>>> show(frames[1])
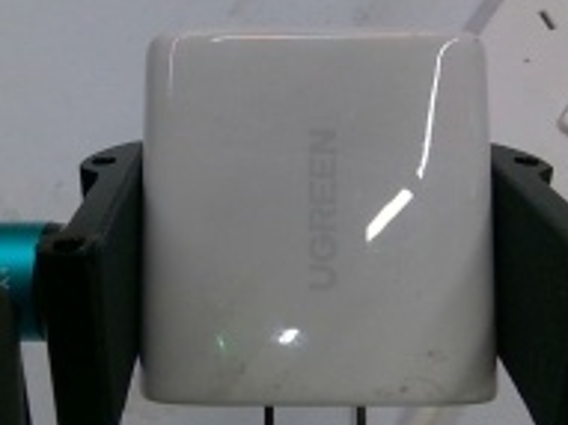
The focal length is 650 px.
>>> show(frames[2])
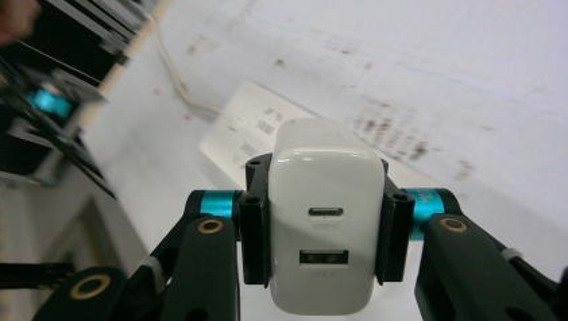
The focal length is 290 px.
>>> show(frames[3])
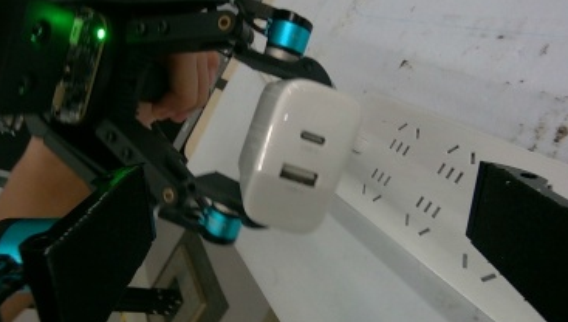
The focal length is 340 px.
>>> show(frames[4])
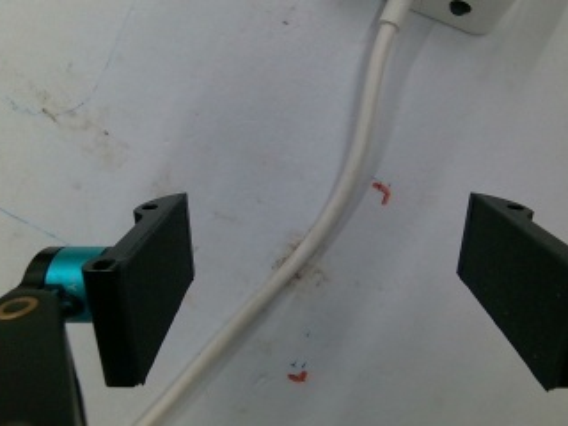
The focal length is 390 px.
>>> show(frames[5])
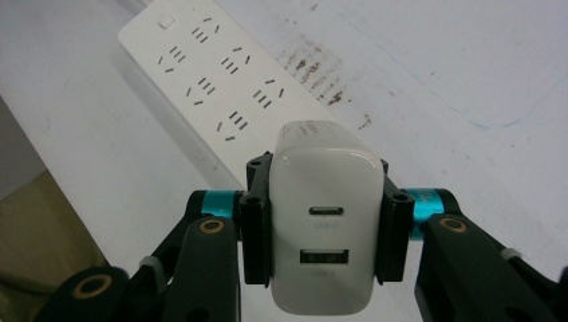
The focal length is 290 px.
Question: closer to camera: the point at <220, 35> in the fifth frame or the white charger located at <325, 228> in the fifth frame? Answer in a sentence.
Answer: I'd say the white charger located at <325, 228> in the fifth frame.

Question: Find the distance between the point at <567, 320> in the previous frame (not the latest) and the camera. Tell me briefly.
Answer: Around 6.9 centimeters.

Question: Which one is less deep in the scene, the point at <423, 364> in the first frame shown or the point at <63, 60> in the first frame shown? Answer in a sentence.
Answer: That would be the point at <423, 364> in the first frame shown.

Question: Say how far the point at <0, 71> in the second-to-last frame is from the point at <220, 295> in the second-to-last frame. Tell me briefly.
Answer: Estimated: 16.6 centimeters.

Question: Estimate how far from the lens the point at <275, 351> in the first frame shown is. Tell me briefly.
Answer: Around 9.0 centimeters.

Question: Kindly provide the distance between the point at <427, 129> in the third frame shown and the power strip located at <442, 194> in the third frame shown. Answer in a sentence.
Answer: They're about 4.8 centimeters apart.

